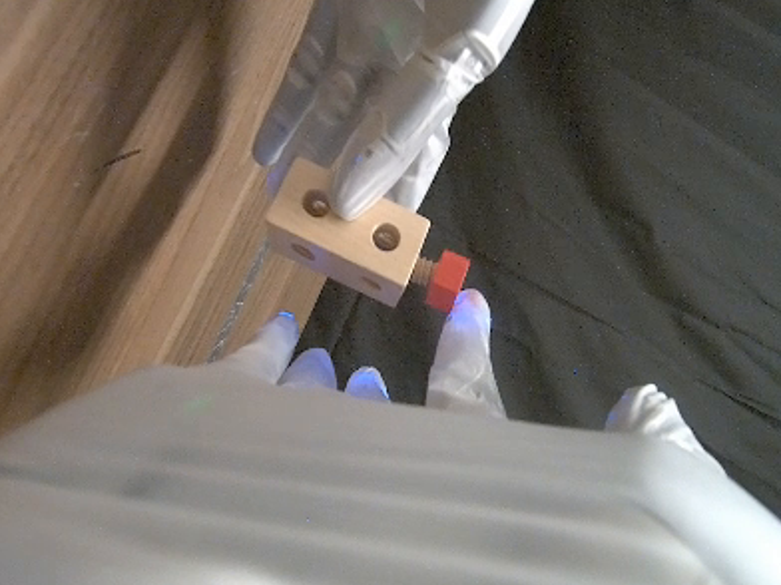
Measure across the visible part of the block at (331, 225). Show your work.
Real size ≈ 6.0 cm
Edge pixels: (275, 198), (415, 266)
Apparent size = √((415 - 275)² + (266 - 198)²) = 156 px
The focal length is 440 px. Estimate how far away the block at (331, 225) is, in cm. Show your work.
Depth = focal length × real size / apparent size = 440 × 6.0 / 156 = 16.9 cm
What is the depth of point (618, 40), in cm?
75.7
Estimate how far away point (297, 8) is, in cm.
29.2
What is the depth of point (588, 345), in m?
0.68
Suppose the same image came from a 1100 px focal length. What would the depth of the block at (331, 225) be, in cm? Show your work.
Depth = focal length × real size / apparent size = 1100 × 6.0 / 156 = 42.3 cm
